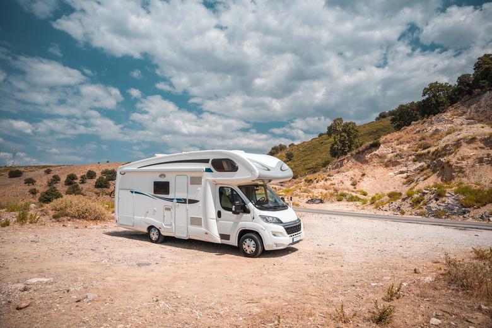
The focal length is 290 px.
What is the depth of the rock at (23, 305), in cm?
478.7
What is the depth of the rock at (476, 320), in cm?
446.1
